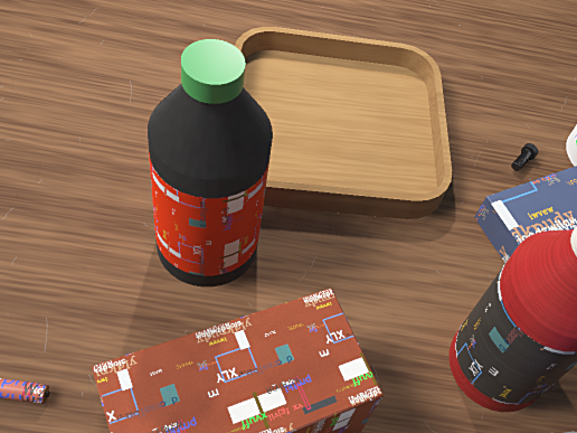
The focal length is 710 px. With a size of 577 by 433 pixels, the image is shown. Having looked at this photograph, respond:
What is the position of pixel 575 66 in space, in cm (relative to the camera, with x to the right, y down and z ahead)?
(25.6, -13.4, 62.0)

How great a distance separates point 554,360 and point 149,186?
0.286m

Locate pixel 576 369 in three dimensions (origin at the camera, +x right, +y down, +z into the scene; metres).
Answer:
(0.188, 0.100, 0.454)

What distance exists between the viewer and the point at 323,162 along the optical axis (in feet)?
1.715

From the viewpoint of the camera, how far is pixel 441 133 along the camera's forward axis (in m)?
0.525

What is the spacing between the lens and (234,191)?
0.379 meters

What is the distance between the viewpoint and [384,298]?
0.469m

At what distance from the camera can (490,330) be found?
38.6 centimetres

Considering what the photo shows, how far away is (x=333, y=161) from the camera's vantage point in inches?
20.65

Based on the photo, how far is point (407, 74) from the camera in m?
0.585

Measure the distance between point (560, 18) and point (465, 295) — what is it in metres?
0.330

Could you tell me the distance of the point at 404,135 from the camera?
1.793 ft

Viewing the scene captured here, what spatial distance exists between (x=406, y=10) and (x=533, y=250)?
0.345m

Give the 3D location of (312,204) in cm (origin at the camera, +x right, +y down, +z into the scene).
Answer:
(1.7, -0.9, 49.5)

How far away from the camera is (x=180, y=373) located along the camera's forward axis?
351 mm
